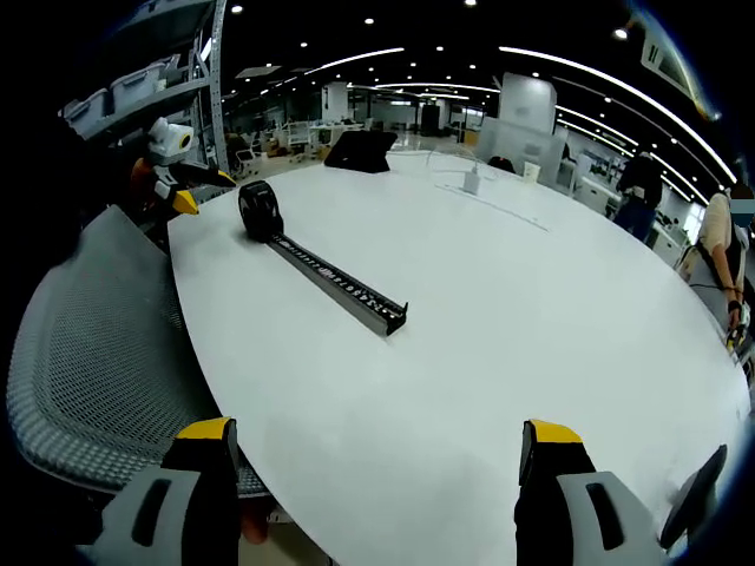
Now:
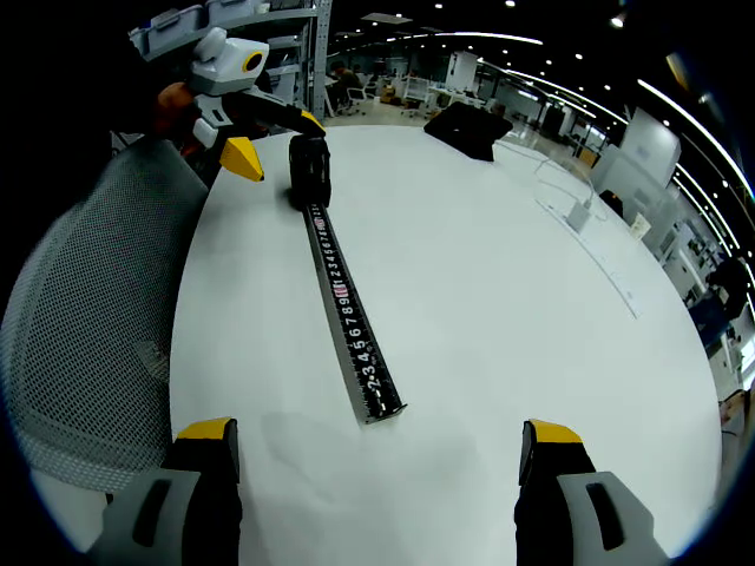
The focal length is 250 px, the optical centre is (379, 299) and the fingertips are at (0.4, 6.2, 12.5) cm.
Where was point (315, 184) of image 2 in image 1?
[270, 219]
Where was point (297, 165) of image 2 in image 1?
[254, 205]
